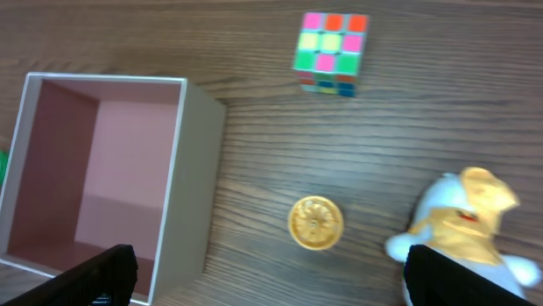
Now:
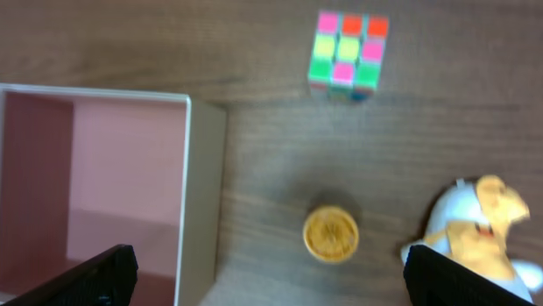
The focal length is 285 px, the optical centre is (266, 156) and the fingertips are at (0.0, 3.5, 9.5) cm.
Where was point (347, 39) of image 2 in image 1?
[329, 34]
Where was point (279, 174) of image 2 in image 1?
[271, 164]
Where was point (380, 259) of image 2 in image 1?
[367, 252]
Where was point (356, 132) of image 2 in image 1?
[345, 126]
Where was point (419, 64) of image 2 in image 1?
[406, 63]
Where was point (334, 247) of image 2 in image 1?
[319, 236]
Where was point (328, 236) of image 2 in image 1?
[313, 224]
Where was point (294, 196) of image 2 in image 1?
[284, 187]
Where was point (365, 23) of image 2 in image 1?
[346, 19]
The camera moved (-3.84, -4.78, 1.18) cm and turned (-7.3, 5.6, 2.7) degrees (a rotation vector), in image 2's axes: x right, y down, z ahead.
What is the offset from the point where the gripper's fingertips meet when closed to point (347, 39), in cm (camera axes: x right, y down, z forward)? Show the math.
In image 1: (329, 34)
Lens distortion: small
With the camera's turn undone = (329, 34) rotated by (7.3, -5.6, -2.7) degrees = (297, -12)
Disparity in y = -12 - 39 = -51 px
Pixels from centre = -12 - 156 = -168 px
Depth = (focal length × move down - pixels from centre × move ahead) / disparity = (285 × (-4.78) - (-168) × 1.18) / (-51) = (-1362.3 - (-198.24)) / (-51) = -1164.06 / (-51) = 22.8 cm
Right of the camera = (x - centre x) × depth / focal length = (347 - 266) × 22.8 / 285 = 6.5 cm
Down from the camera = (y - centre y) × depth / focal length = (39 - 156) × 22.8 / 285 = -9.4 cm
Offset = (right, down, depth) - fingertips = (6.5, -9.4, 22.8) - (0.0, 3.5, 9.5) = (6.5, -12.9, 13.3) cm
Is that point where the fingertips would close? no
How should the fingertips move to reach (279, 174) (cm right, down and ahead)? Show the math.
In image 1: (271, 164)
Lens distortion: small
With the camera's turn undone = (271, 164) rotated by (7.3, -5.6, -2.7) degrees = (243, 128)
Disparity in y = 128 - 174 = -46 px
Pixels from centre = 128 - 156 = -28 px
Depth = (focal length × move down - pixels from centre × move ahead) / disparity = (285 × (-4.78) - (-28) × 1.18) / (-46) = (-1362.3 - (-33.04)) / (-46) = -1329.26 / (-46) = 28.9 cm
Right of the camera = (x - centre x) × depth / focal length = (279 - 266) × 28.9 / 285 = 1.3 cm
Down from the camera = (y - centre y) × depth / focal length = (174 - 156) × 28.9 / 285 = 1.8 cm
Offset = (right, down, depth) - fingertips = (1.3, 1.8, 28.9) - (0.0, 3.5, 9.5) = (1.3, -1.7, 19.4) cm
Is that point where the fingertips would close? no
